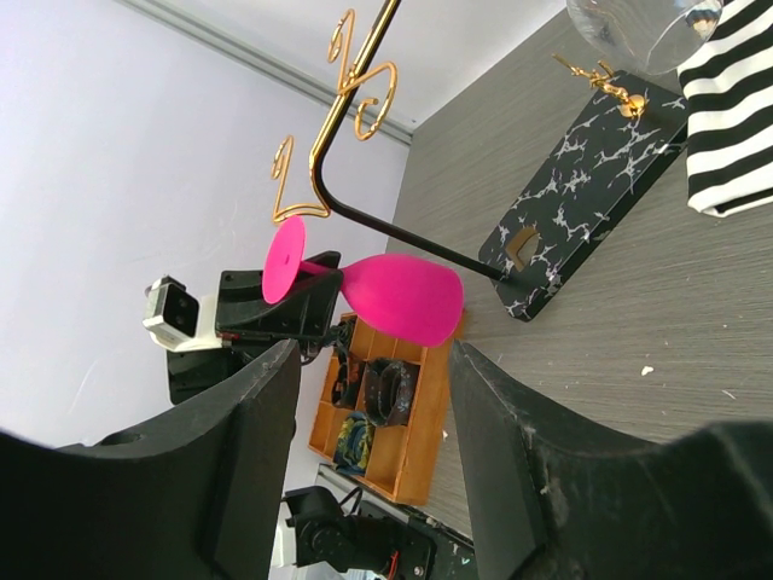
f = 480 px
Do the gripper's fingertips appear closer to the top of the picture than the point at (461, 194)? no
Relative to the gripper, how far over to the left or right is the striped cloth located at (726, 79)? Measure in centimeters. 29 centimeters right
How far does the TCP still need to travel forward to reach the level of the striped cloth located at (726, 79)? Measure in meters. ~0.31 meters
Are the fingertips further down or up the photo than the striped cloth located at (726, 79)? down
